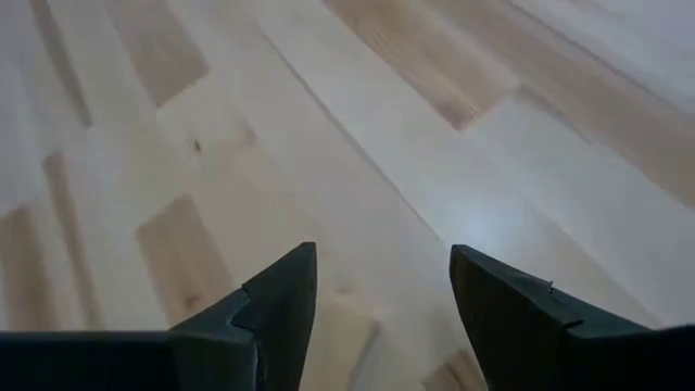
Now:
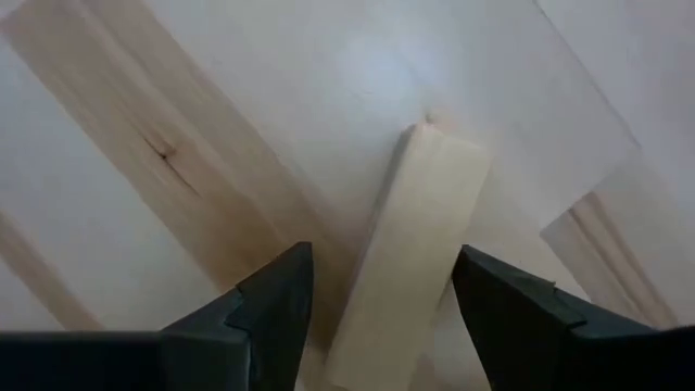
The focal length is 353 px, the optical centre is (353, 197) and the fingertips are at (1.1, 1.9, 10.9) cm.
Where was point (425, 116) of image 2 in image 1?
[340, 288]
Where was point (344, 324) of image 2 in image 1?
out of view
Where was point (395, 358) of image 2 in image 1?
out of view
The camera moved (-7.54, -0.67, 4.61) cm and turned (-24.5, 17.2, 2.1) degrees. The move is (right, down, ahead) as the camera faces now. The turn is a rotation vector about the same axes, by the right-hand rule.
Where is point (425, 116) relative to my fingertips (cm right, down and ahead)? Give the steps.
Match in image 1: (340, 288)
Lens distortion: small
Corrected for the turn = (340, 288) rotated by (24.5, -17.2, -2.1) degrees = (230, 137)
Disparity in x = 230 − 425 = -195 px
Pixels from centre = 230 − 353 = -123 px
Depth = (focal length × move right − pixels from centre × move ahead) ÷ disparity = (353 × (-7.54) − (-123) × 4.61) ÷ (-195) = (-2661.62 − (-567.03)) ÷ (-195) = -2094.59 ÷ (-195) = 10.7 cm
Right of the camera = (x − centre x) × depth ÷ focal length = (425 − 353) × 10.7 ÷ 353 = 2.2 cm
Down from the camera = (y − centre y) × depth ÷ focal length = (116 − 197) × 10.7 ÷ 353 = -2.5 cm
From the fingertips = (right, down, depth) − fingertips = (2.2, -2.5, 10.7) − (1.1, 1.9, 10.9) = (1.1, -4.4, -0.2) cm
Between the fingers? no
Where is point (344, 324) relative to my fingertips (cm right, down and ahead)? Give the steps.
Match in image 1: out of view, so can't triangulate
Depth ≈ 9.9 cm
Right of the camera = (x − centre x) × depth ÷ focal length = (344 − 353) × 9.9 ÷ 353 = -0.3 cm
Down from the camera = (y − centre y) × depth ÷ focal length = (324 − 197) × 9.9 ÷ 353 = 3.6 cm
From the fingertips = (right, down, depth) − fingertips = (-0.3, 3.6, 9.9) − (1.1, 1.9, 10.9) = (-1.4, 1.7, -1.0) cm
Between the fingers? maybe
